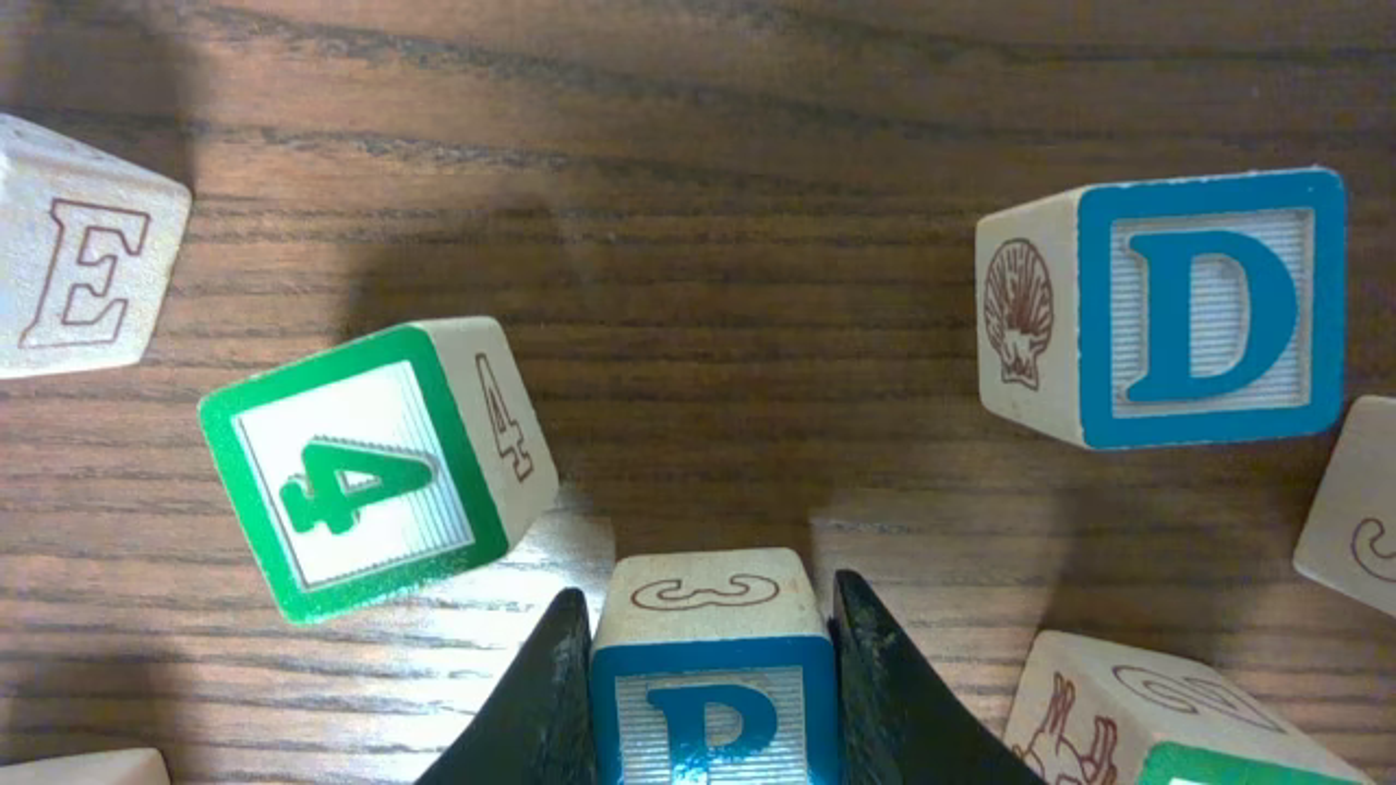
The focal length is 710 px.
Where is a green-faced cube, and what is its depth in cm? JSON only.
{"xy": [384, 459], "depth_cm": 8.3}
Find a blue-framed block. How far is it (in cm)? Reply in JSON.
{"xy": [657, 666], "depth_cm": 8.4}
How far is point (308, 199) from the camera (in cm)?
11.0
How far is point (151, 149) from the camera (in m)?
0.109
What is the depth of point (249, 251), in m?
0.111
